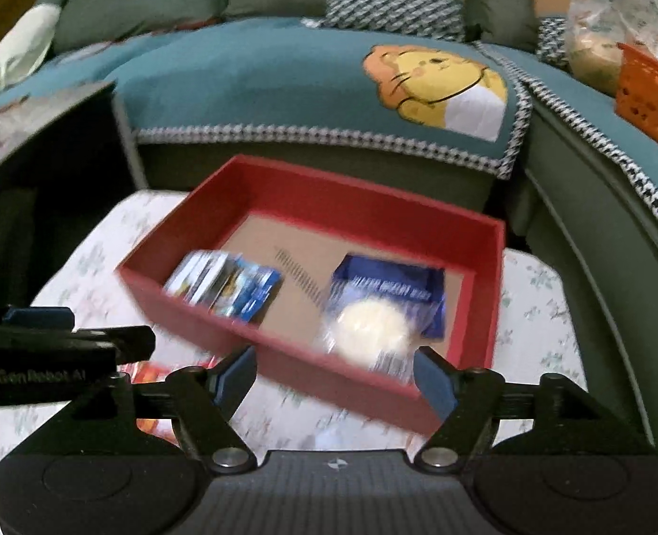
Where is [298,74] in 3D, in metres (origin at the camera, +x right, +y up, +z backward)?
(-0.048, 0.294, -0.481)

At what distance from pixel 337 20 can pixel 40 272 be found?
0.823 meters

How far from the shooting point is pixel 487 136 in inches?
19.39

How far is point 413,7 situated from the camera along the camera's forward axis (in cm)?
64.8

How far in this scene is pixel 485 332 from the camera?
22.4 cm

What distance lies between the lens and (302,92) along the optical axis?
49.4 cm

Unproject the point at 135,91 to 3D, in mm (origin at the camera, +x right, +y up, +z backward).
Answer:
(-346, 314, -505)

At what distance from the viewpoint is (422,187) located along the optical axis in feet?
1.967

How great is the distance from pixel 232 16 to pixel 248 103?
70.5cm

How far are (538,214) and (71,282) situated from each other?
0.712 meters

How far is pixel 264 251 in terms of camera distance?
0.358 m

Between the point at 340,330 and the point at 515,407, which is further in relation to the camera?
the point at 340,330

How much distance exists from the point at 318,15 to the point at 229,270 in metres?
0.880

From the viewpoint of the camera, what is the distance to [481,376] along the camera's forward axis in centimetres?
9.0

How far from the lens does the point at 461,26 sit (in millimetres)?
681

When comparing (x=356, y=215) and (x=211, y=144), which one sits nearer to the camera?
(x=356, y=215)

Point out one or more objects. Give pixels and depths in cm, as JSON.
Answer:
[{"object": "white-and-blue snack packet", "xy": [230, 288], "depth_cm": 30.2}, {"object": "blue wafer biscuit packet", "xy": [390, 273], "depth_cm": 32.0}, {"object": "red box", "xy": [286, 358], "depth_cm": 21.6}]

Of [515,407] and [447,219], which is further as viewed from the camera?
[447,219]
